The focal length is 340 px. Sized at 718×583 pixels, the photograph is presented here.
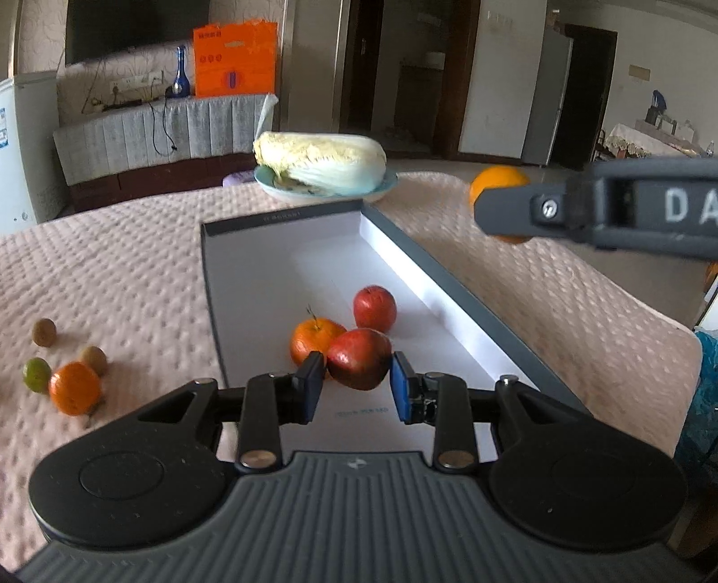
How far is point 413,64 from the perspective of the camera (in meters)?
2.771

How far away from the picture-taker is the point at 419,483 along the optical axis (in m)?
0.053

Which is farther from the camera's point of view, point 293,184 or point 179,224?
point 293,184

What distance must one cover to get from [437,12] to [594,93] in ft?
6.482

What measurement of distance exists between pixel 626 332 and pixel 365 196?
0.344 meters

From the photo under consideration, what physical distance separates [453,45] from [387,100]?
45.83 inches

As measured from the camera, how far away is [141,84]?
4.585 ft

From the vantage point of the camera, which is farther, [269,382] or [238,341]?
[238,341]

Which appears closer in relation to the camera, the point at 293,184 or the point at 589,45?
the point at 293,184

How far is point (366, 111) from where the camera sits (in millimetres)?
3111

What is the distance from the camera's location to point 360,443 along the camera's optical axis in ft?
0.573

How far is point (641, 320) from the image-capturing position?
278 mm

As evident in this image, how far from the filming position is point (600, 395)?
0.202 m

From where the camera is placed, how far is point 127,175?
1.346 metres

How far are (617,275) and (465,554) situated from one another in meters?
2.023

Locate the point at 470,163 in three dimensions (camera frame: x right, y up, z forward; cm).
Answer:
(94.1, 98.2, 257.5)

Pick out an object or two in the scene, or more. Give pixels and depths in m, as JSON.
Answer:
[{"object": "tangerine", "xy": [311, 338], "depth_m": 0.199}, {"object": "dark red apple", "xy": [359, 358], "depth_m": 0.137}, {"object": "grey box", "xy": [450, 281], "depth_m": 0.249}]

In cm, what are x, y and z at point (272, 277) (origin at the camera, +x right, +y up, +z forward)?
(-7.7, 0.3, 29.2)
